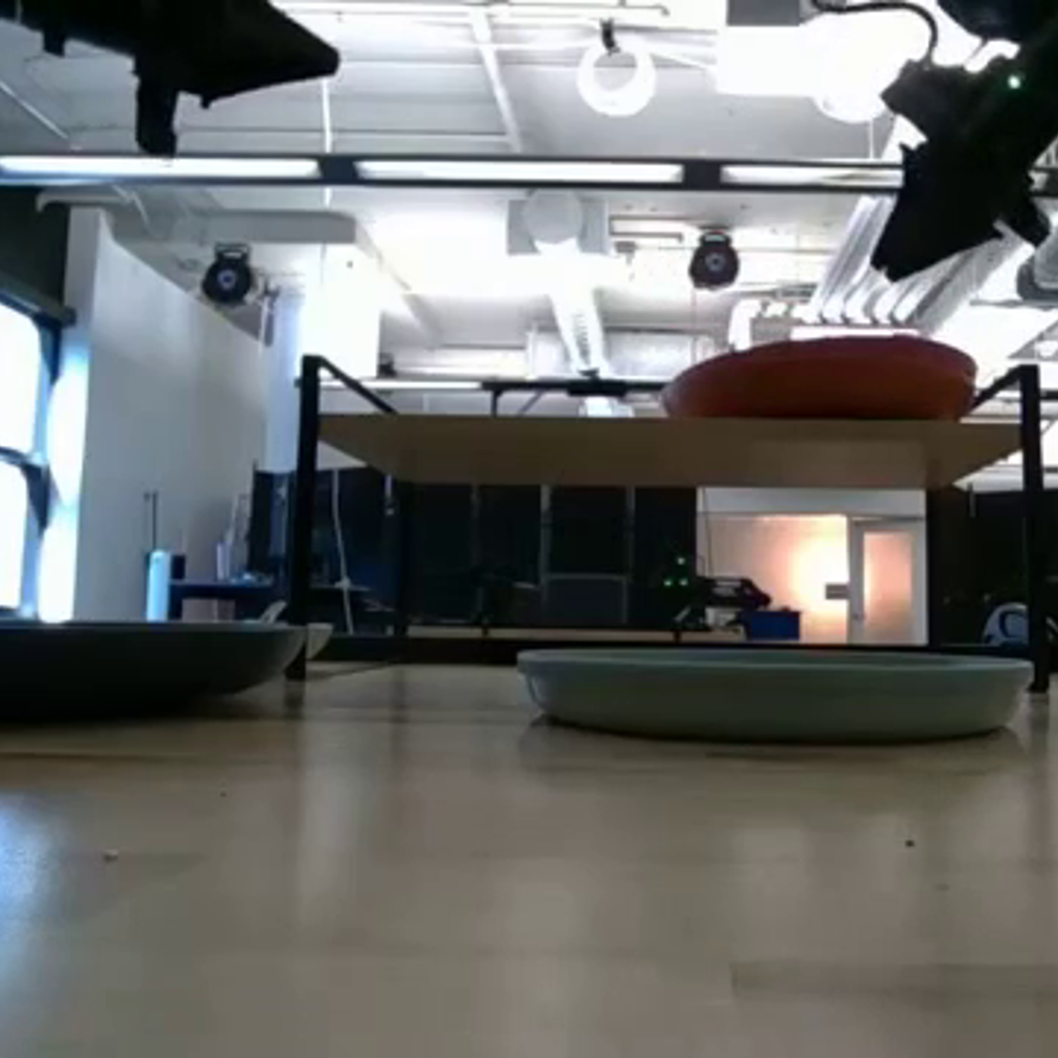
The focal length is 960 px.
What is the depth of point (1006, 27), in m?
0.619
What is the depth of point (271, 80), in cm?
55.7
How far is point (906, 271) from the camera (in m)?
0.661
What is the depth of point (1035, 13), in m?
0.607
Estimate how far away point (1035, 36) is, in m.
0.588
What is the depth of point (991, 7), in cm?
61.7
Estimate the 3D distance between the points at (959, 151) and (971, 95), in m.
0.074
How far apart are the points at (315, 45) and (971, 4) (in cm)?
41.7
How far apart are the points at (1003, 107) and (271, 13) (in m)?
0.436
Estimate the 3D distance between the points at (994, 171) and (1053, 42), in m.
0.086
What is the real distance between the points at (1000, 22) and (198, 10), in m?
0.480
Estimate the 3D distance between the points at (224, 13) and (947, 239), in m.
0.453
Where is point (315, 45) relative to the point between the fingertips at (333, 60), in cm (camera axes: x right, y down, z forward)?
-0.6, -0.2, -1.3
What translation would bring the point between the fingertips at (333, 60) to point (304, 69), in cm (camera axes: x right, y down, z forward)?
-1.3, 1.1, -1.2
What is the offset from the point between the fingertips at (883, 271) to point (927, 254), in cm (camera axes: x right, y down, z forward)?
2.8, -1.0, -0.8
